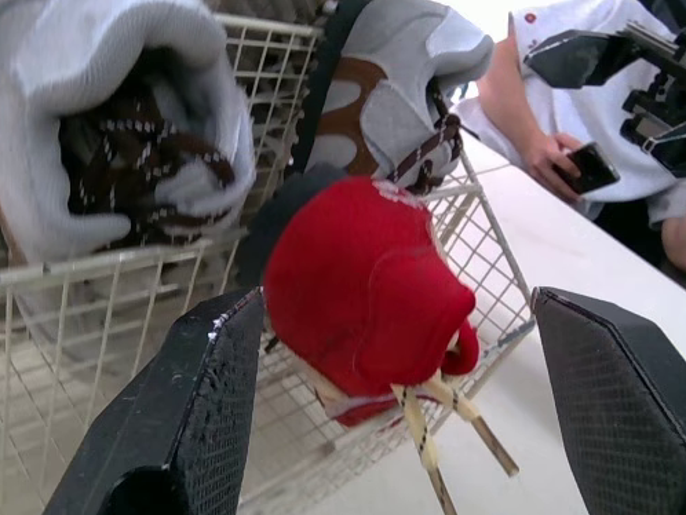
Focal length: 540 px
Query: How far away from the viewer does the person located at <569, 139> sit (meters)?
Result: 0.941 meters
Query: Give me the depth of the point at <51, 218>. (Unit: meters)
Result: 0.127 meters
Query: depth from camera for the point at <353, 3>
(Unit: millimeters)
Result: 228 millimeters
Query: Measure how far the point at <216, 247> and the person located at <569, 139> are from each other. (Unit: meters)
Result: 0.906 meters
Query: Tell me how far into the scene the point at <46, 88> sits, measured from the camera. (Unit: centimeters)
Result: 11.5 centimeters
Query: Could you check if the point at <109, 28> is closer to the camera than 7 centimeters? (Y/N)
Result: N
